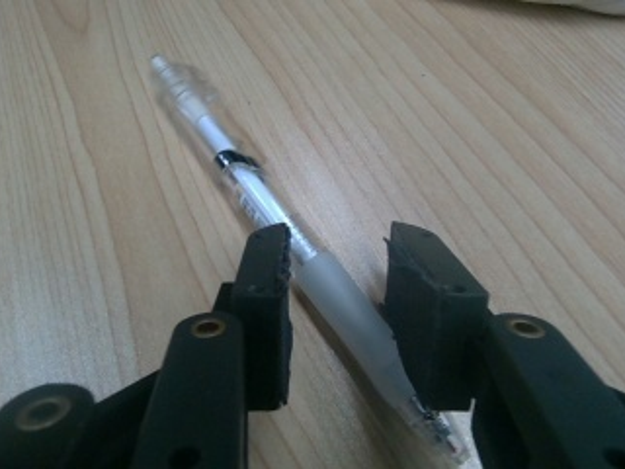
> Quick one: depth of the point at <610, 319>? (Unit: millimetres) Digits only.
110
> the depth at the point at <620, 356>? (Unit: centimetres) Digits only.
11
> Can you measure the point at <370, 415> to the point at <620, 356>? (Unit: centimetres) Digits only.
6
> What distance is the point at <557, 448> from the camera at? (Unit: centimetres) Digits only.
5
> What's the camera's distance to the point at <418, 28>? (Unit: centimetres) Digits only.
16
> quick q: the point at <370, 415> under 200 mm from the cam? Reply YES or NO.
YES.
